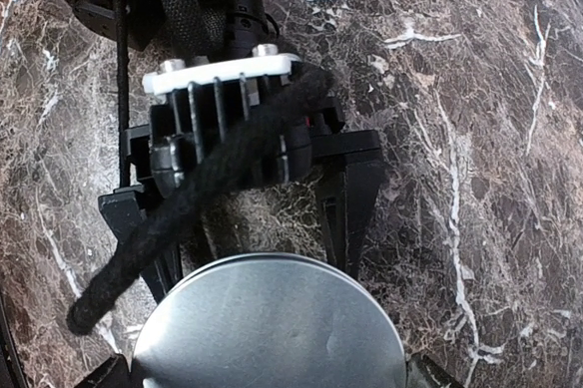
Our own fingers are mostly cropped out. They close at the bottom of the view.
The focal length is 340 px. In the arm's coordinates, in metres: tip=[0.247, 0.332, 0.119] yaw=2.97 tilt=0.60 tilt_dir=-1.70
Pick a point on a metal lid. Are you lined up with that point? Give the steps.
Metal lid: pixel (270, 347)
Where the gripper would land if lowered vertically: (267, 377)
Offset right in the picture ≈ 0.001 m
Offset up in the picture ≈ 0.010 m
Picture right, in the arm's axes = (cos(yaw), sin(yaw)) = (cos(2.97), sin(2.97)) = (-0.985, 0.171)
Picture up, in the arm's axes = (-sin(yaw), cos(yaw)) = (-0.171, -0.985)
Move = offset right * picture right + offset up * picture up = 0.001 * (-0.985, 0.171) + 0.010 * (-0.171, -0.985) = (-0.003, -0.010) m
New position = tip + move = (0.247, 0.332) + (-0.003, -0.010) = (0.244, 0.322) m
Distance to move = sqrt((-0.003)^2 + (-0.010)^2) = 0.010 m
Lined up (within 0.02 m)? 0.010 < 0.02, so yes
